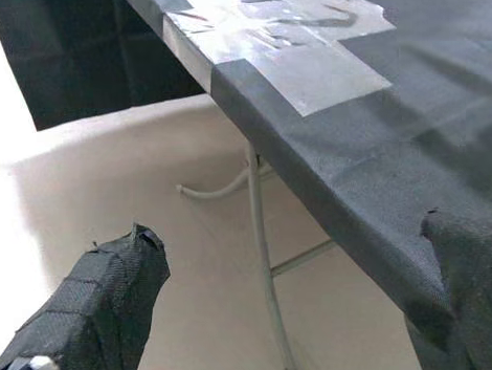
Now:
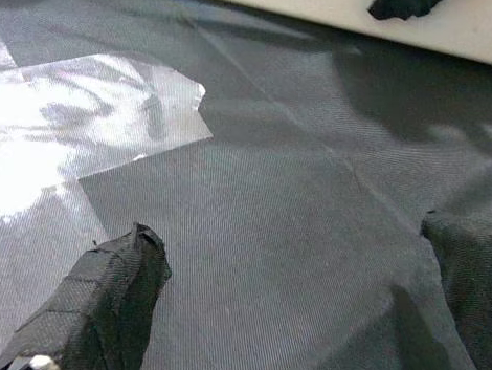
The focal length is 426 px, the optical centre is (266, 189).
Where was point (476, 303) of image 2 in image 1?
on the gripper
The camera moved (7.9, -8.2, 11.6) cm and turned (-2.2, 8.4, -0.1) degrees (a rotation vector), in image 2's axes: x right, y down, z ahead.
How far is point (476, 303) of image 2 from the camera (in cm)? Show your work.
In image 1: it moves with the camera, so can't triangulate
Depth by eye ≈ 8.1 cm
